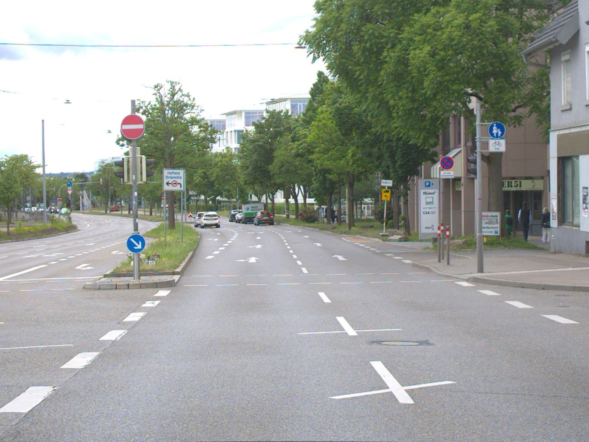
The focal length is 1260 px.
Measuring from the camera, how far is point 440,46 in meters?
44.0

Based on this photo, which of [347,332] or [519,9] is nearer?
[347,332]

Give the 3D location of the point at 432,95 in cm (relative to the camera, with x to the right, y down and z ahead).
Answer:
(494, -447, 4517)

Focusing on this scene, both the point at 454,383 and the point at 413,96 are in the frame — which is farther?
the point at 413,96

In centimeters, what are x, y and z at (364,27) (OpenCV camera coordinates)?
(259, -706, 4648)

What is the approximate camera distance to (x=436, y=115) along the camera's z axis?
153ft

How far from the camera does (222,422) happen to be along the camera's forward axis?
31.3 feet

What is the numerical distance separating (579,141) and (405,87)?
9.60 meters

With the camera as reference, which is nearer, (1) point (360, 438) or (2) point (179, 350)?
(1) point (360, 438)

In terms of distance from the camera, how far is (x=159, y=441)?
337 inches

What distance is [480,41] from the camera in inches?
1687

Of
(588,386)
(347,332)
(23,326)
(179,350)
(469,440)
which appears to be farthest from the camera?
(23,326)

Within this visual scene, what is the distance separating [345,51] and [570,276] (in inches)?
878

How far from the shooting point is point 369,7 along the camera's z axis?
45628mm

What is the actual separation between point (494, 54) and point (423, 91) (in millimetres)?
3163

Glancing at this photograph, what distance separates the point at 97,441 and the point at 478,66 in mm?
35970

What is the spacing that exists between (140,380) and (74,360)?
76.5 inches

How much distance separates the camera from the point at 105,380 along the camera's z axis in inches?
474

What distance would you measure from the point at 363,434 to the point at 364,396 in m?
1.93

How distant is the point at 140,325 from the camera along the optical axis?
18.3m

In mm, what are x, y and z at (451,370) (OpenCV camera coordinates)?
(1555, 1477, 12538)

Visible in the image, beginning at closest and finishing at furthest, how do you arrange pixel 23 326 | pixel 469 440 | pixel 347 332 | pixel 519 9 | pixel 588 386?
1. pixel 469 440
2. pixel 588 386
3. pixel 347 332
4. pixel 23 326
5. pixel 519 9

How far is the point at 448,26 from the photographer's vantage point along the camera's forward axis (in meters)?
44.2
